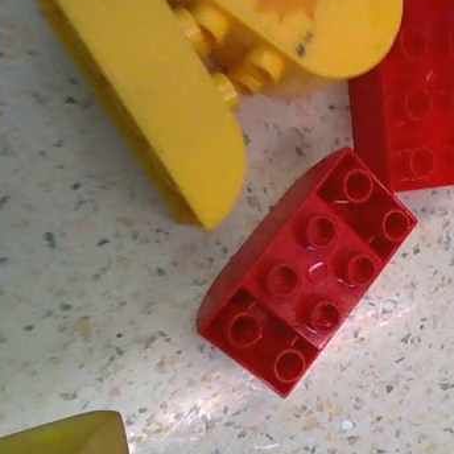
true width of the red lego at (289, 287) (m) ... 0.035
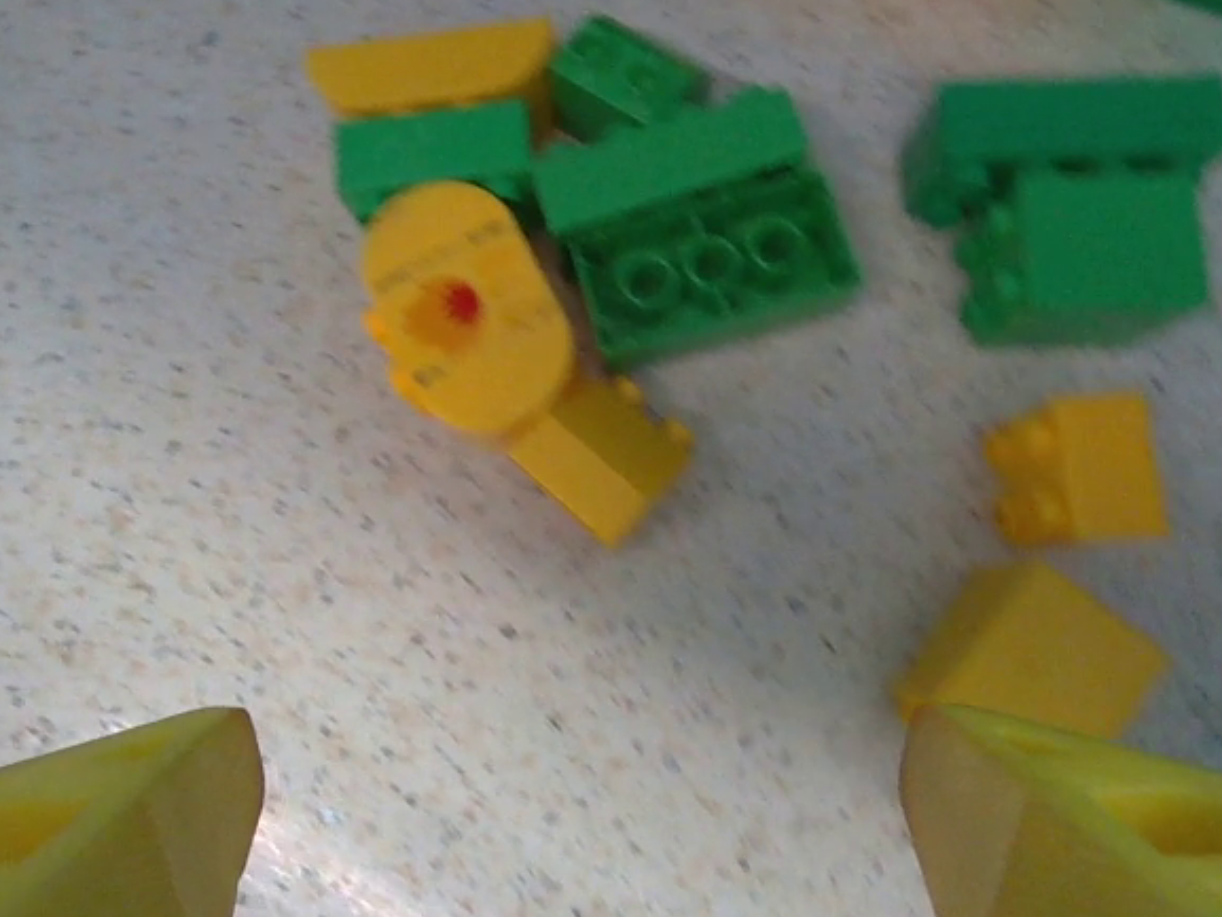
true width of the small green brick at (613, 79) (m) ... 0.031
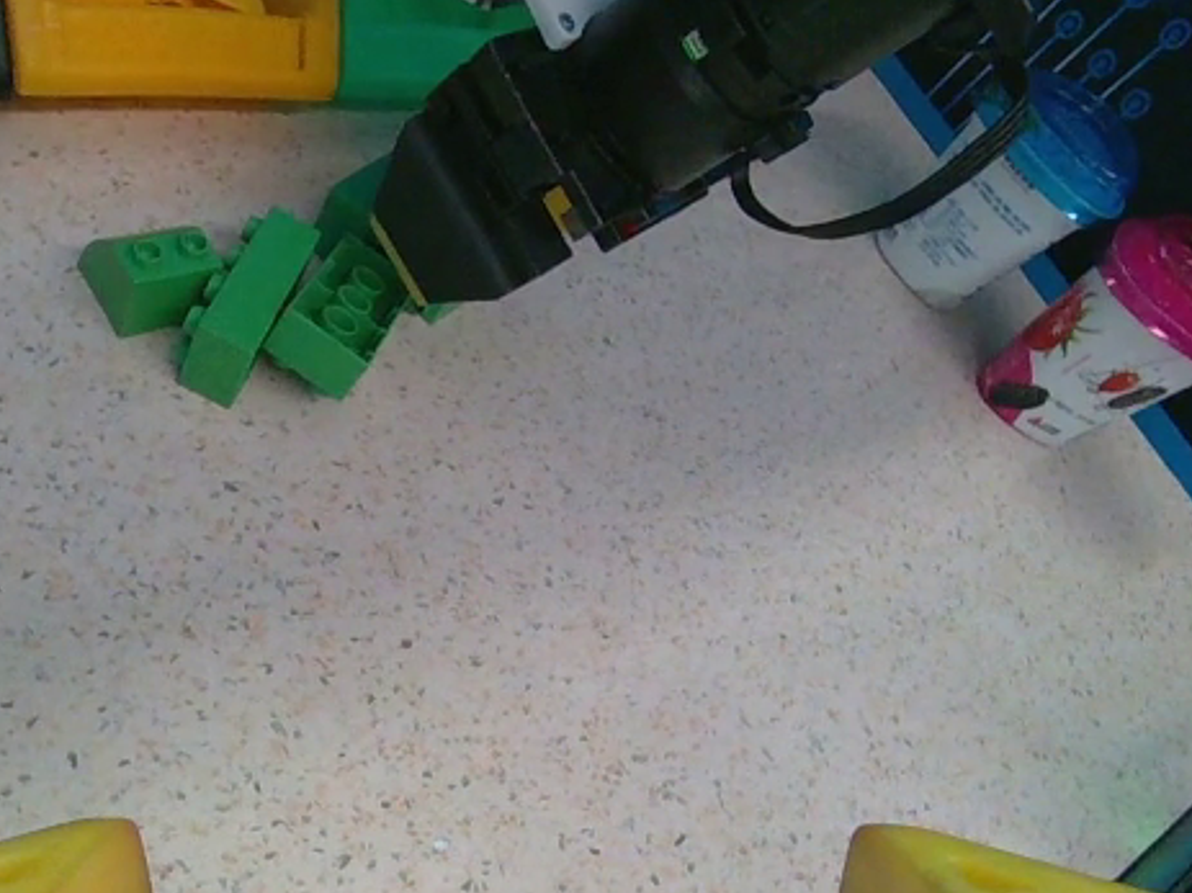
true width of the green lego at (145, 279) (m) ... 0.030
